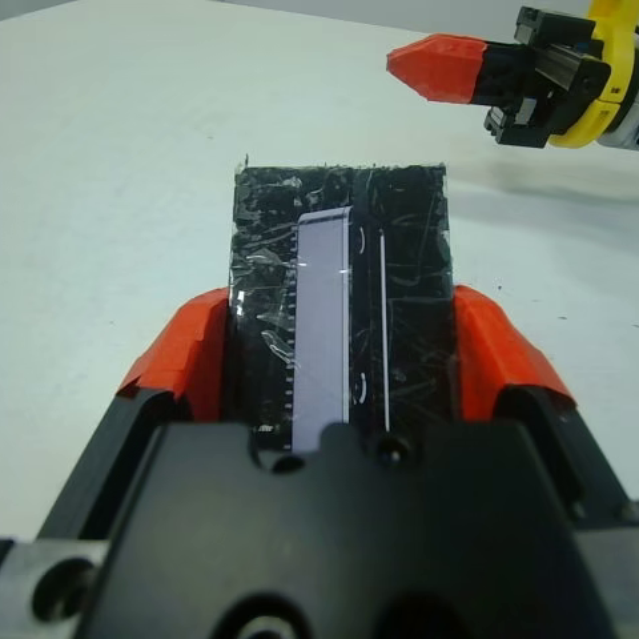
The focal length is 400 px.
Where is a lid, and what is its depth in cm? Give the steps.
Location: (340, 321)
Endpoints: (232, 308), (453, 308)
Size in pixels = 453 - 232 = 221 px
Actual size ≈ 6.1 cm
Depth = focal length · actual size / size in pixels = 400 · 6.1 / 221 = 11.0 cm
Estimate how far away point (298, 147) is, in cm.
28.6
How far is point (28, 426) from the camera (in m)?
0.13
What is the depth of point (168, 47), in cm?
42.6
